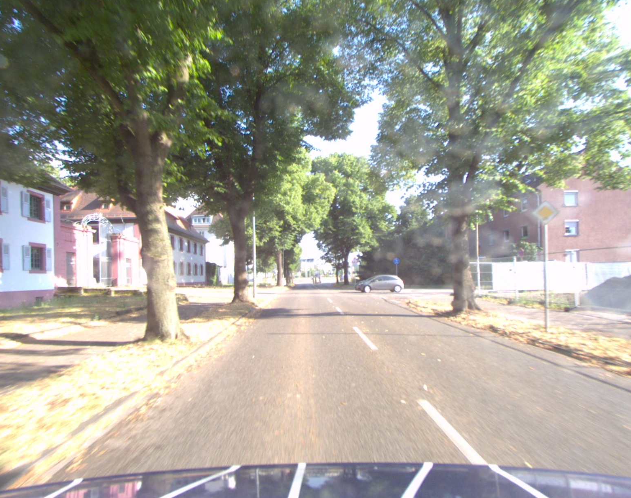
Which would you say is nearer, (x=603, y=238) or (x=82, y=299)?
(x=82, y=299)

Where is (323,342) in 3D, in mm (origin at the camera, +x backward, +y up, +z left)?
(-8704, -2225, -175)

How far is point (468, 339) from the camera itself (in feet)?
29.8

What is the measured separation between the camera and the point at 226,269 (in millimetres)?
72467

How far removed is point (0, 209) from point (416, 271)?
34885mm

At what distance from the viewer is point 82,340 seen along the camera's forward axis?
883 centimetres

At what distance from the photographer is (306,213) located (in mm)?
41706

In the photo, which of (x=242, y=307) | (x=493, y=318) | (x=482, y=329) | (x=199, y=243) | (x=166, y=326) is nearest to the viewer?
(x=166, y=326)

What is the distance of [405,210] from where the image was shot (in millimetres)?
51761

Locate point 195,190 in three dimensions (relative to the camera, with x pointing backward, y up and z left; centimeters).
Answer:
(-1810, 280, 586)

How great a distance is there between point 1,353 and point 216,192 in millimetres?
10416

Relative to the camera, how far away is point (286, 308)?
56.1ft

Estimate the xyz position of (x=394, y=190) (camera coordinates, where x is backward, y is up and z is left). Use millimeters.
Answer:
(-18579, 2826, -3805)

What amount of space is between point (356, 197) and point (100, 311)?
36774 mm

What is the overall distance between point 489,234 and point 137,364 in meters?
46.3

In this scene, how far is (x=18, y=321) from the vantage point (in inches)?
457

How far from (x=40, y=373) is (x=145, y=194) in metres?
3.66

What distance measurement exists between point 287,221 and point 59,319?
29670mm

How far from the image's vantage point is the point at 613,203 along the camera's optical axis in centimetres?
3583

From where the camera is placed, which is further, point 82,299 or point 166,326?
point 82,299

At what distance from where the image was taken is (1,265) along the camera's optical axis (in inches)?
715

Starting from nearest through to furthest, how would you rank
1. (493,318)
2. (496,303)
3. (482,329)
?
(482,329), (493,318), (496,303)

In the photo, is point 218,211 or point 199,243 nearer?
point 218,211
